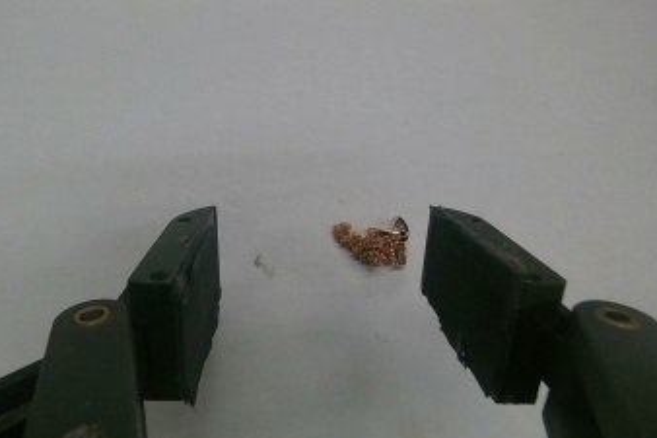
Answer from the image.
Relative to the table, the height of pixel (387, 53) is 0.0 in.
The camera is 4.5 in above the table.
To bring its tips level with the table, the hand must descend 0.8 in.
